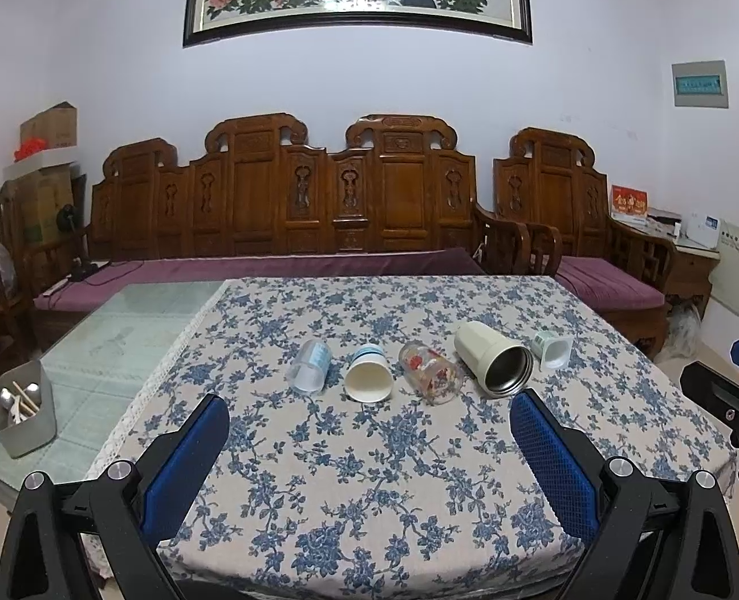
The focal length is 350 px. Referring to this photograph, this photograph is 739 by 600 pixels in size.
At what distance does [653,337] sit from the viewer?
3.754ft

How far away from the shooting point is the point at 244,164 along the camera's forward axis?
151.1cm

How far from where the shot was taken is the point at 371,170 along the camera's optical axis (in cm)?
153.1

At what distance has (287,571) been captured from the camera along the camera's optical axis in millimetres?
257

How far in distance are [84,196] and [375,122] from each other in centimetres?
177.5

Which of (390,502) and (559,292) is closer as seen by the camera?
(390,502)

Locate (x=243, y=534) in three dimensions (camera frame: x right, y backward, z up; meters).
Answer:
(-0.132, -0.292, -0.248)

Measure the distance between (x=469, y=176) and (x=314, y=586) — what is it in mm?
1636

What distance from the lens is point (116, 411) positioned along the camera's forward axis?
0.44m

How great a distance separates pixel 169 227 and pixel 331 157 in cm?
89.8

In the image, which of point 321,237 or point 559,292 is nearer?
point 559,292

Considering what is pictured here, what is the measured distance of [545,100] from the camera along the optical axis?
143.1cm

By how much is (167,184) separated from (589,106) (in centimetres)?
229.0

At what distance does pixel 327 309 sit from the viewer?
0.80 metres

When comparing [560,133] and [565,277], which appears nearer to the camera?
[565,277]

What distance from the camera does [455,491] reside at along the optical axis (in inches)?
13.92

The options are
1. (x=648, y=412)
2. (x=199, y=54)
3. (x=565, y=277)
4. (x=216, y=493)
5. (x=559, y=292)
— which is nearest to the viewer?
(x=216, y=493)

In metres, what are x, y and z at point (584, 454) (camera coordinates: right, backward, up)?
(0.057, -0.074, -0.041)

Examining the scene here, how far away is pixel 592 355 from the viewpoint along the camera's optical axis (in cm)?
59.2

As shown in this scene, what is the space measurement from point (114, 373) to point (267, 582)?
0.50 meters

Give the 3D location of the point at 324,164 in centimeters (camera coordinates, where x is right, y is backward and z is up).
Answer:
(-20.7, -152.5, 62.3)

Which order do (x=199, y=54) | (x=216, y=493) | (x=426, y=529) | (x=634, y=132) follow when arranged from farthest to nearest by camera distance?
(x=634, y=132) → (x=199, y=54) → (x=216, y=493) → (x=426, y=529)

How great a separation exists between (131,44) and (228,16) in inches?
25.05
